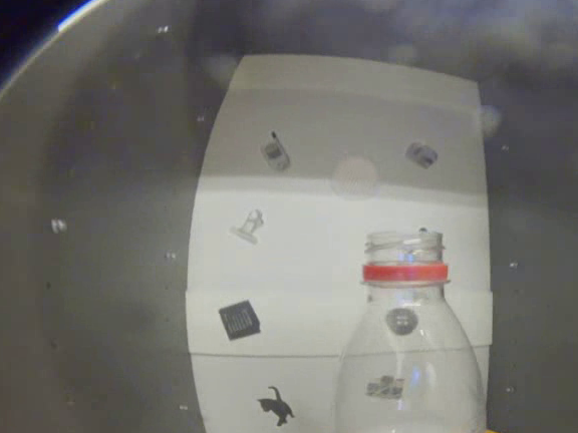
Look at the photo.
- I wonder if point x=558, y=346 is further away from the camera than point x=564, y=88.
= no
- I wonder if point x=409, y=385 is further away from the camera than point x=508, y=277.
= no
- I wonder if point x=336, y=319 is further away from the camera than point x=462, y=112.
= no
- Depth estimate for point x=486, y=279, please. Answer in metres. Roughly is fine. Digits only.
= 0.32
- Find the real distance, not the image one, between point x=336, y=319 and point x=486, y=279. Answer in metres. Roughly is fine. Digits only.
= 0.19
